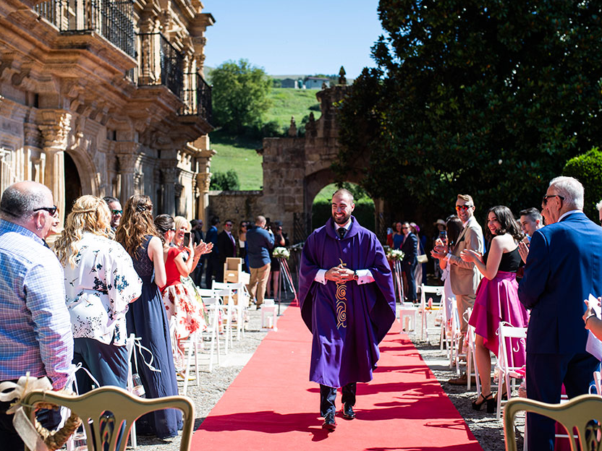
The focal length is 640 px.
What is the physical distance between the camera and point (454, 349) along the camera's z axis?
8730 millimetres

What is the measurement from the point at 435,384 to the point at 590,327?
410 cm

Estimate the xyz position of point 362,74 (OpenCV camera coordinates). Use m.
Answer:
(1.95, -4.79, 20.12)

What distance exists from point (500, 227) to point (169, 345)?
315cm

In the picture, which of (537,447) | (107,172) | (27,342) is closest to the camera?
(27,342)

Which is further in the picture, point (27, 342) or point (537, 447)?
point (537, 447)

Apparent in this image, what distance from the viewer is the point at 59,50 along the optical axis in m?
10.8

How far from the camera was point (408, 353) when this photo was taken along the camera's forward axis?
30.2 feet

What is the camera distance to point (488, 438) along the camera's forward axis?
5261 mm

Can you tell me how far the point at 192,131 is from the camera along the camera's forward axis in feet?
60.4

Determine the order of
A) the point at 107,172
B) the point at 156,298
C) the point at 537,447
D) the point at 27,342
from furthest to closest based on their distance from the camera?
the point at 107,172 > the point at 156,298 > the point at 537,447 > the point at 27,342

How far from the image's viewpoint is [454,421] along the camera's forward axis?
5729 mm

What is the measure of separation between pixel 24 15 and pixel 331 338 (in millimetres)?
6981

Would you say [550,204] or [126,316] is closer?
[550,204]

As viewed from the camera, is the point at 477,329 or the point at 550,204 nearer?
the point at 550,204

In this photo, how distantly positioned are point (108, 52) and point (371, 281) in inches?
312

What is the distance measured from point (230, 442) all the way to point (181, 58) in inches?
561

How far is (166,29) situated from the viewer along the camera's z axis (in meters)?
18.2

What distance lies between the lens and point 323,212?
143 ft

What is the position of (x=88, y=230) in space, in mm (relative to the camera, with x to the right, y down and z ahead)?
(-1426, 37, 4280)

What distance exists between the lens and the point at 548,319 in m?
4.06

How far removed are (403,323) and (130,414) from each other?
9.40 m

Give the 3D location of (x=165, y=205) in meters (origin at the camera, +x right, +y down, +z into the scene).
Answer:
(-3.95, -0.58, 18.56)
